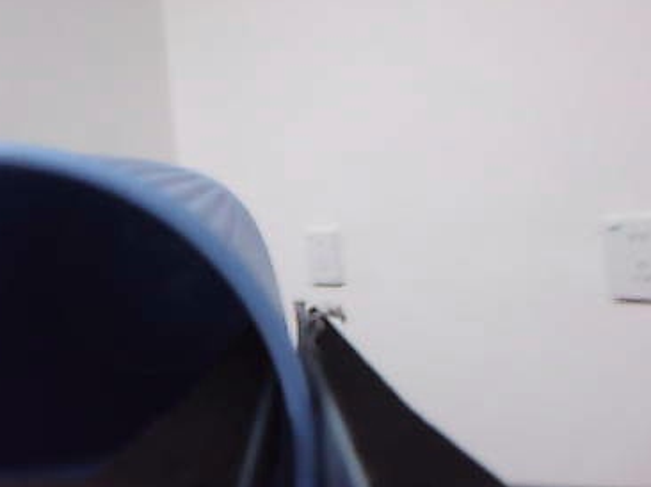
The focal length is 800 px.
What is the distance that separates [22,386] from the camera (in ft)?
0.567

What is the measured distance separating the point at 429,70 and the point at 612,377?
44.6cm

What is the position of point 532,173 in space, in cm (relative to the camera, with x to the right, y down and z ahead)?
(25.2, -8.6, 98.0)

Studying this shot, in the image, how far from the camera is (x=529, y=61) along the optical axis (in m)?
0.963

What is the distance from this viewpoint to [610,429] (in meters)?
0.949

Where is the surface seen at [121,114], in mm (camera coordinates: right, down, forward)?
(-361, -228, 1395)

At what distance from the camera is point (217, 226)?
107 mm

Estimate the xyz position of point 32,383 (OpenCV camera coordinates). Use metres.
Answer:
(-0.064, 0.030, 0.176)

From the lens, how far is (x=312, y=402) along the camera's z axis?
105 mm

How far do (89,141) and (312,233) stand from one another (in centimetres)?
42.6

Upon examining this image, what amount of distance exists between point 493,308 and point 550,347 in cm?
9.0

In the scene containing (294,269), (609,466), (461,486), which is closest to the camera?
(461,486)

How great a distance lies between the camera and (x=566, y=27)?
3.025 feet

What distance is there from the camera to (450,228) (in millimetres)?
1086

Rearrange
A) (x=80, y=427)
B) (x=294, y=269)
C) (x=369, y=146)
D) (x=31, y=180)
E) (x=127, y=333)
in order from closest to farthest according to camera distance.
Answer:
(x=31, y=180)
(x=80, y=427)
(x=127, y=333)
(x=369, y=146)
(x=294, y=269)

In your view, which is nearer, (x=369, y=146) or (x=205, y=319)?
(x=205, y=319)

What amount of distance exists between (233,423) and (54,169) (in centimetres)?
3.9

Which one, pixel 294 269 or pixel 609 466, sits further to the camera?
pixel 294 269

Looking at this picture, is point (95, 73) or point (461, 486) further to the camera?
point (95, 73)

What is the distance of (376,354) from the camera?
48.51 inches

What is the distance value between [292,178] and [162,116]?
0.317 m

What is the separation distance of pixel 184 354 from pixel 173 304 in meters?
0.013

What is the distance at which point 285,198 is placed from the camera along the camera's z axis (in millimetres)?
1320
